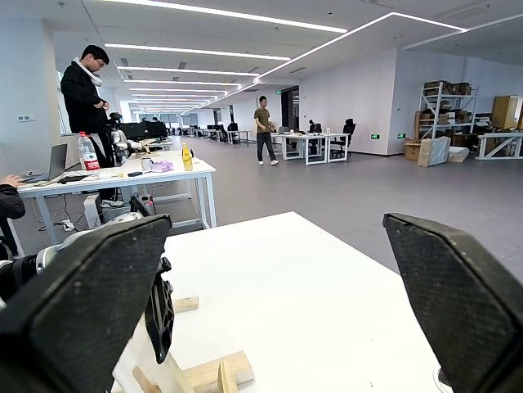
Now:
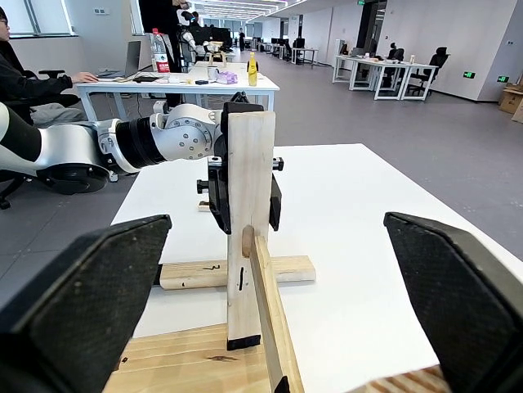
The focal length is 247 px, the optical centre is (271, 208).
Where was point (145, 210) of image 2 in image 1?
hidden
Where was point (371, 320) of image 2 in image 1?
out of view
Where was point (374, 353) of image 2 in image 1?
out of view
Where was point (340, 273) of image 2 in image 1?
[279, 362]
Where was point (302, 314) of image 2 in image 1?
out of view
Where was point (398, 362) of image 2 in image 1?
out of view
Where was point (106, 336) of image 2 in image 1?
on the gripper
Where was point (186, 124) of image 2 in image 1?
hidden
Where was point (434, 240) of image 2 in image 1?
on the gripper
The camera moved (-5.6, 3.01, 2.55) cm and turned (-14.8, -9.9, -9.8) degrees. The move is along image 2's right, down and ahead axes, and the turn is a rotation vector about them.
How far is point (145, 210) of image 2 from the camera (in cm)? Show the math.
Match in image 1: hidden, so can't triangulate
Depth ~ 48.6 cm
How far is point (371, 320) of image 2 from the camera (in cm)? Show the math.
Match in image 1: out of view, so can't triangulate
Depth ~ 31.2 cm
